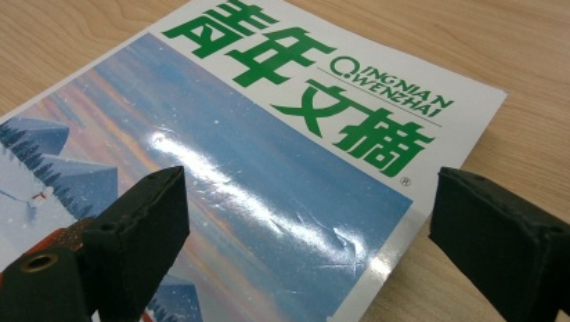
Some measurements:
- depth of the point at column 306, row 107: 14.4 cm.
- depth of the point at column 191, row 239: 11.4 cm.
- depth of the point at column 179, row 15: 18.4 cm.
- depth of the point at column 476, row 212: 7.4 cm.
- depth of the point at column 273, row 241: 11.2 cm.
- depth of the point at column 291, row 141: 13.4 cm.
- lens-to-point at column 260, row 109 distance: 14.4 cm.
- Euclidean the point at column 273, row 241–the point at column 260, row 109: 6.4 cm.
